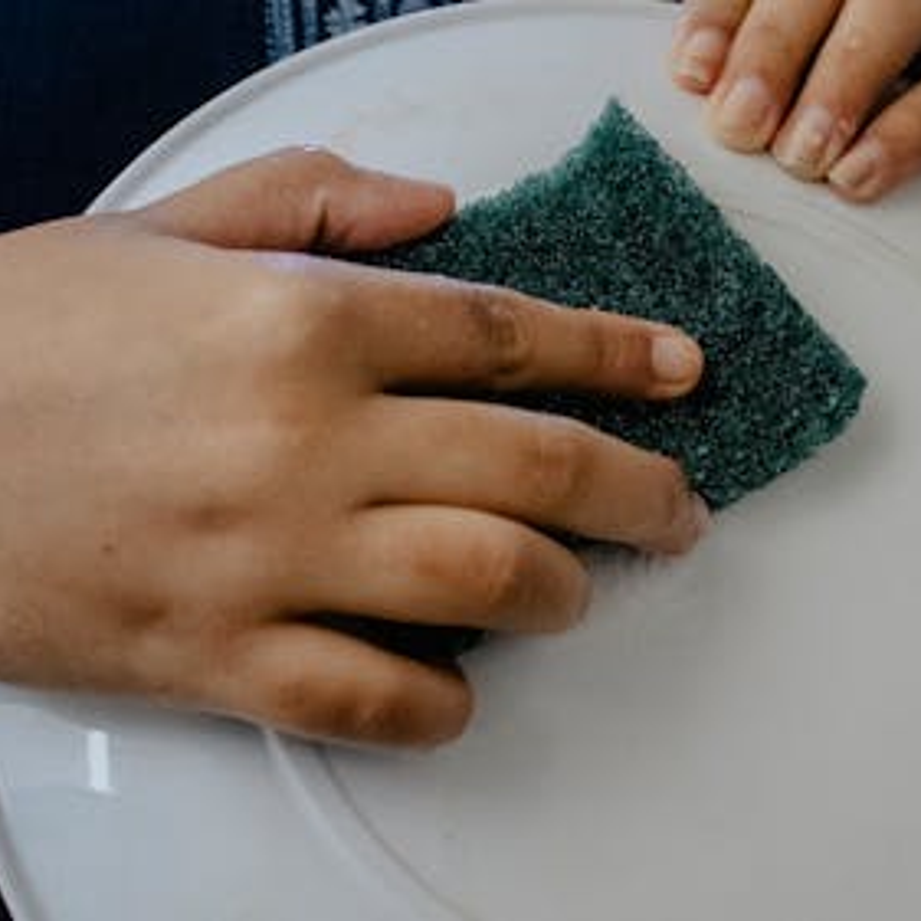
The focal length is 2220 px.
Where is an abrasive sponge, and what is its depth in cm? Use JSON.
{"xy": [660, 280], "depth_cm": 40.0}
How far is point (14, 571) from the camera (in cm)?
37.2
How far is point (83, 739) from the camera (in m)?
0.379
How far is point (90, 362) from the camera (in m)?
0.376
